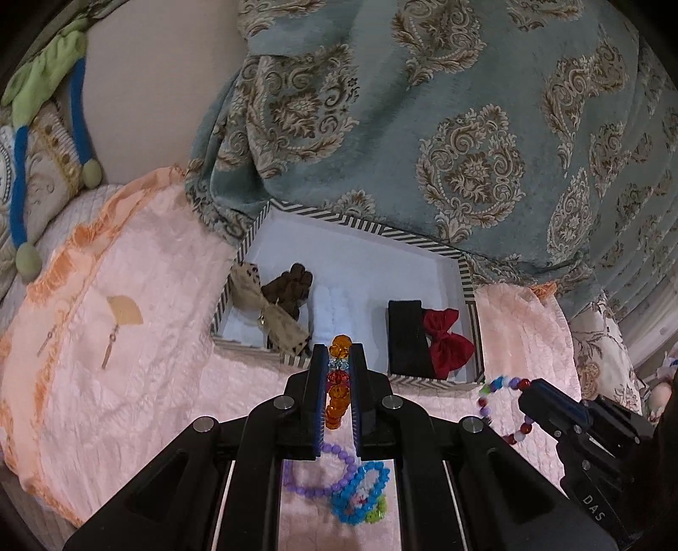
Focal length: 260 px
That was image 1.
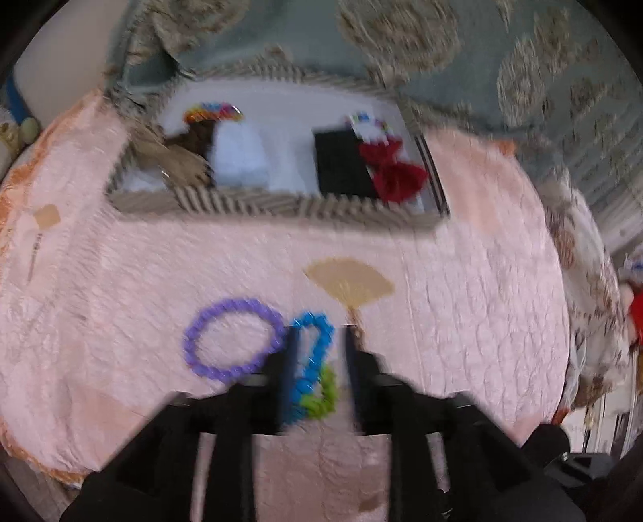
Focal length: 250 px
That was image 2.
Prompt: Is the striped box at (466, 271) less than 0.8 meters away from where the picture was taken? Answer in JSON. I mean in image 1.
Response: {"result": true}

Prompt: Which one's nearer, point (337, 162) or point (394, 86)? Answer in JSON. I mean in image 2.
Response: {"result": "point (337, 162)"}

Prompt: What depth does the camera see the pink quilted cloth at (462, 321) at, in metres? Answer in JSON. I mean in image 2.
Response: {"result_m": 0.206}

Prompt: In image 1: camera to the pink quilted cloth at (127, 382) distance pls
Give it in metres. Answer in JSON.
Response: {"result_m": 0.202}

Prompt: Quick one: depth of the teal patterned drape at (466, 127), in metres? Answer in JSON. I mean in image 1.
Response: {"result_m": 0.331}

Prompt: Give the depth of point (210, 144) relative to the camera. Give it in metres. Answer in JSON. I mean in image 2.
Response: {"result_m": 0.191}

